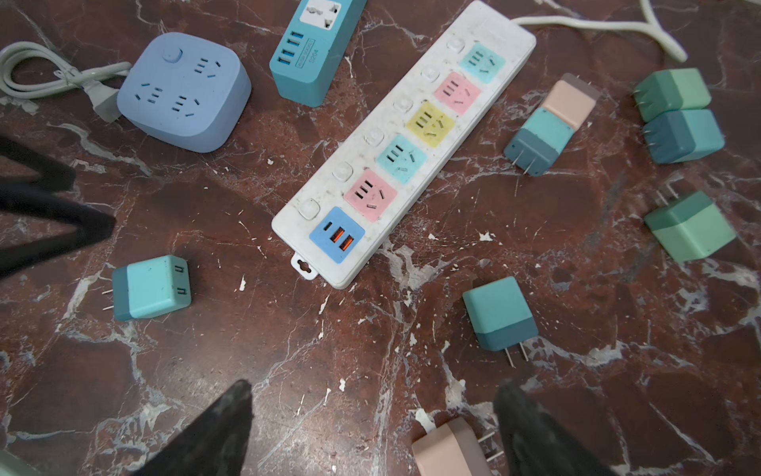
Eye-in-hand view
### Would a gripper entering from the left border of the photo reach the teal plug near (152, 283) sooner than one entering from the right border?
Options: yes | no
yes

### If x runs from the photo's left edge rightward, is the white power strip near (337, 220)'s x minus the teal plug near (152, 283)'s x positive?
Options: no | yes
yes

